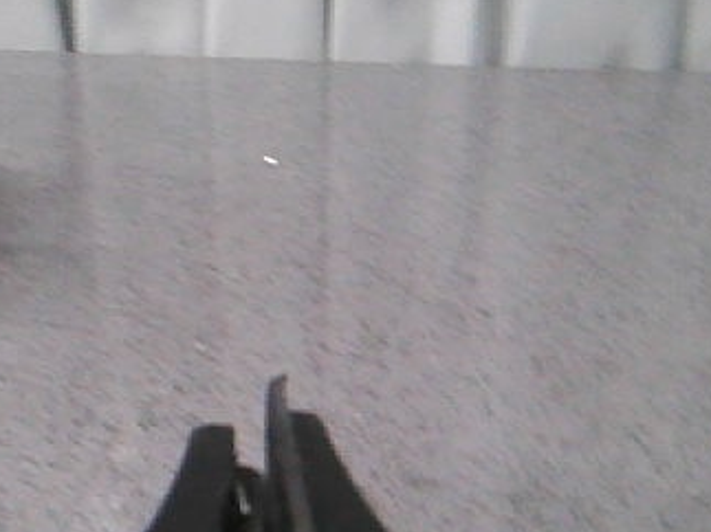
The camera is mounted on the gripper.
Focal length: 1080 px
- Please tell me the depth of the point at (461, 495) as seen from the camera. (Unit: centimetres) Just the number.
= 35.1
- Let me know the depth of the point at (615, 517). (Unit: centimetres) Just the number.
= 34.5
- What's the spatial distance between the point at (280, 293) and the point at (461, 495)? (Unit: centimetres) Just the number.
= 14.5
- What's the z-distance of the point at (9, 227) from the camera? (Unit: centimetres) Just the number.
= 51.8
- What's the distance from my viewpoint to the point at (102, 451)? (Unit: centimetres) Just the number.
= 36.2
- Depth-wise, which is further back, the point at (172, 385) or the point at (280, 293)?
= point at (280, 293)
